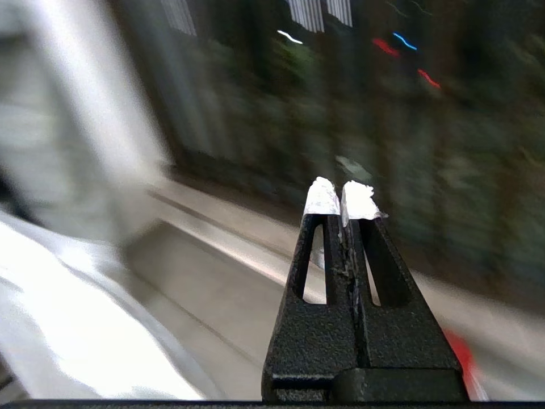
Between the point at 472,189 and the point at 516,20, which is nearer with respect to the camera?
the point at 516,20

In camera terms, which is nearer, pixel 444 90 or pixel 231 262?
pixel 444 90

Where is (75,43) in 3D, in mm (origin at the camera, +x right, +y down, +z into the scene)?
(-623, -513, 1228)

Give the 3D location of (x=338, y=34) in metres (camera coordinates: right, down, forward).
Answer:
(0.127, -0.327, 0.698)

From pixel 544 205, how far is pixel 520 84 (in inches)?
8.66

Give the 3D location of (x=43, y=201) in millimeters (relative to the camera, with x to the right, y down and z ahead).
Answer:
(-549, -7, 938)

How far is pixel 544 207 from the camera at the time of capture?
0.59 meters

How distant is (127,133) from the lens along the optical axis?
150.1cm

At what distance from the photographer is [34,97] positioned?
0.84 metres

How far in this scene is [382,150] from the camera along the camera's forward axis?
2.517 ft

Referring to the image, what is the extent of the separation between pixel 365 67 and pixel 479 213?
36.0 cm

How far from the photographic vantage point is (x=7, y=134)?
33.20 inches

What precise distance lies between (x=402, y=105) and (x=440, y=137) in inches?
3.71

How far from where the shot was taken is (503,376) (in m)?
0.64

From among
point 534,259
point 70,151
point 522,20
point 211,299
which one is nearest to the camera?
point 522,20

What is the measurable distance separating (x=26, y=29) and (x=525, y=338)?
43.68 inches

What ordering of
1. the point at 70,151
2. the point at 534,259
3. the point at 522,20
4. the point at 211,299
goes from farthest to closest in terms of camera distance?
the point at 211,299 > the point at 70,151 > the point at 534,259 > the point at 522,20

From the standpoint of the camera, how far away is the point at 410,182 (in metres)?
0.77

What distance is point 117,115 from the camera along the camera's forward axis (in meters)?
1.44

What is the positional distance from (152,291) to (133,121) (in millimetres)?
666

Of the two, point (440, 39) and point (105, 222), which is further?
point (105, 222)

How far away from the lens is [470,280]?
71.9 cm

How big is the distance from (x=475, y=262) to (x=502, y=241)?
77 mm
